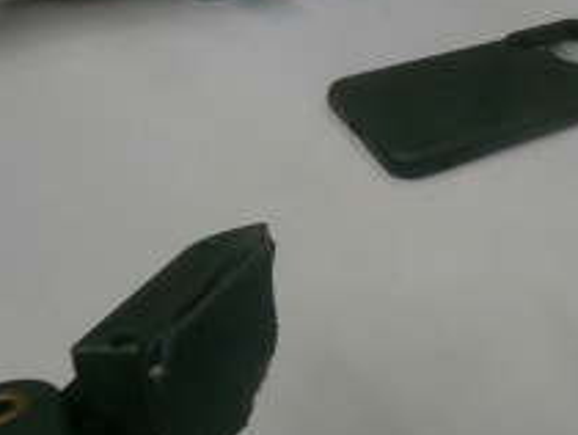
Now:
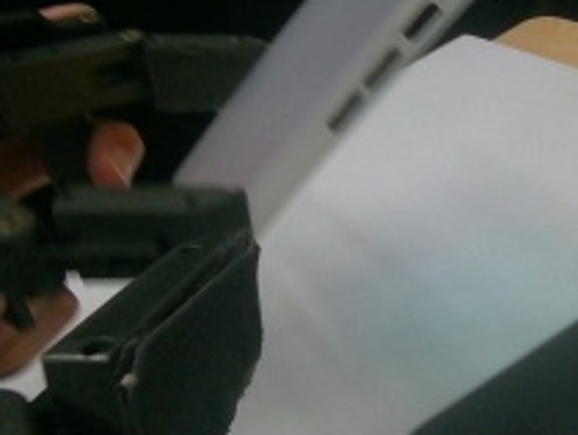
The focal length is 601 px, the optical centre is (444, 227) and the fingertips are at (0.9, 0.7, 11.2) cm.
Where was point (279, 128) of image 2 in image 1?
out of view
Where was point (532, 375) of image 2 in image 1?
[450, 62]
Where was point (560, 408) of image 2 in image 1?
[471, 80]
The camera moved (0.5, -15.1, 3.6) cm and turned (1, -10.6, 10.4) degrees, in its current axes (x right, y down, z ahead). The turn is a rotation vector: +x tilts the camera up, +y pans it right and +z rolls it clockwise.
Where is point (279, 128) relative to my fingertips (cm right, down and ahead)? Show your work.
In image 1: out of view, so can't triangulate
Estimated depth ≈ 14.7 cm
Right of the camera = (x - centre x) × depth / focal length = (279 - 444) × 14.7 / 601 = -4.0 cm
Down from the camera = (y - centre y) × depth / focal length = (128 - 227) × 14.7 / 601 = -2.4 cm
From the fingertips = (right, down, depth) - fingertips = (-4.0, -2.4, 14.7) - (0.9, 0.7, 11.2) = (-4.9, -3.1, 3.5) cm
Would closing now pinch that exact spot? no
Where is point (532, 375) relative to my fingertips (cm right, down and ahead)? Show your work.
In image 1: (450, 62)
Lens distortion: small
Corrected for the turn = (450, 62) rotated by (-1, 10.6, -10.4) degrees = (532, 62)
Parallax in y = 62 - 375 = -313 px
Pixels from centre = 62 - 227 = -165 px
Depth = (focal length × move down - pixels from centre × move ahead) / parallax = (601 × (-15.1) - (-165) × 3.6) / (-313) = (-9075.1 - (-594)) / (-313) = -8481.1 / (-313) = 27.1 cm
Right of the camera = (x - centre x) × depth / focal length = (532 - 444) × 27.1 / 601 = 4.0 cm
Down from the camera = (y - centre y) × depth / focal length = (375 - 227) × 27.1 / 601 = 6.7 cm
From the fingertips = (right, down, depth) - fingertips = (4.0, 6.7, 27.1) - (0.9, 0.7, 11.2) = (3.1, 6.0, 15.9) cm
Would closing now pinch that exact spot? no
